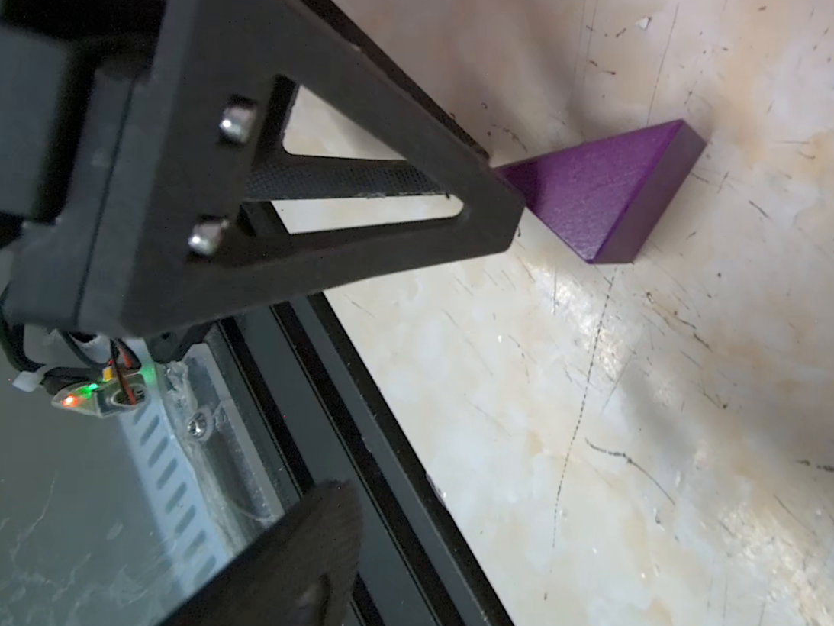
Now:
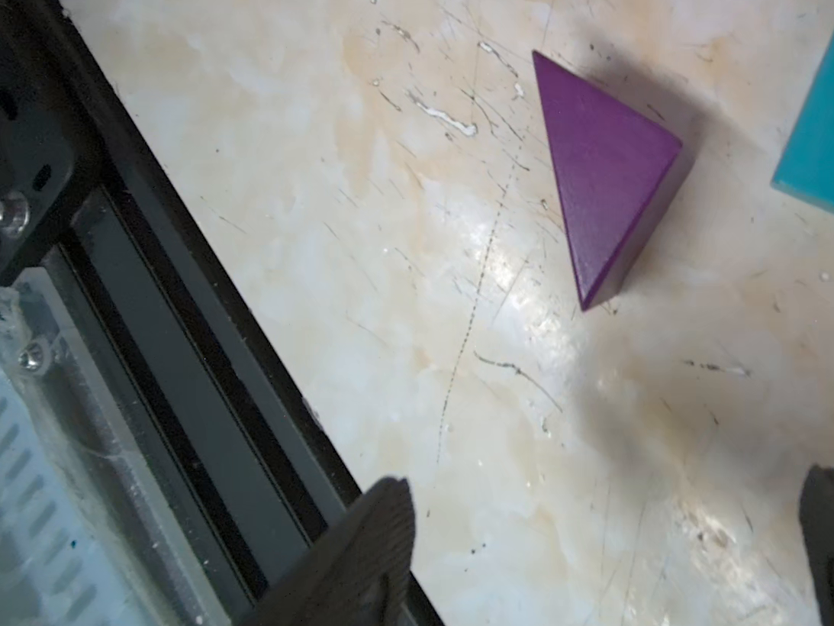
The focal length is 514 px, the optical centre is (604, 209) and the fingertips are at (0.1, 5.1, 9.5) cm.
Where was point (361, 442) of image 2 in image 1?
[480, 520]
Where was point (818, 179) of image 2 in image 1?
out of view
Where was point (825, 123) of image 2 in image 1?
out of view
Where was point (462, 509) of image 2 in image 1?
[578, 595]
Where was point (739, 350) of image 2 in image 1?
out of view
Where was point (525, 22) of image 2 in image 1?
[626, 123]
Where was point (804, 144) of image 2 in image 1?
out of view
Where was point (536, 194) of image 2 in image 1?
[641, 287]
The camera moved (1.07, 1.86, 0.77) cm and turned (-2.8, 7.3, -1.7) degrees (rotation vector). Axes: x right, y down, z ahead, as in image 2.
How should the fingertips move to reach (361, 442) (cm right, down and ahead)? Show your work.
In image 1: (480, 520)
Lens distortion: small, but non-square pixels can throw off triangulation
Depth by eye ≈ 16.2 cm
Right of the camera ≈ -7.6 cm
Down from the camera ≈ 6.9 cm
Offset = (right, down, depth) - fingertips = (-7.6, 6.9, 16.2) - (0.1, 5.1, 9.5) = (-7.7, 1.8, 6.7) cm
Would closing now pinch that exact spot? no
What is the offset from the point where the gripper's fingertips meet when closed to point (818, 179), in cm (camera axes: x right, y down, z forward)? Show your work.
In image 1: out of view, so can't triangulate
Depth by eye ≈ 11.6 cm
Right of the camera = (x - centre x) * depth / focal length = (818 - 604) * 11.6 / 514 = 4.8 cm
Down from the camera = (y - centre y) * depth / focal length = (179 - 209) * 11.6 / 514 = -0.7 cm
Offset = (right, down, depth) - fingertips = (4.8, -0.7, 11.6) - (0.1, 5.1, 9.5) = (4.7, -5.8, 2.1) cm
Would closing now pinch that exact spot? no
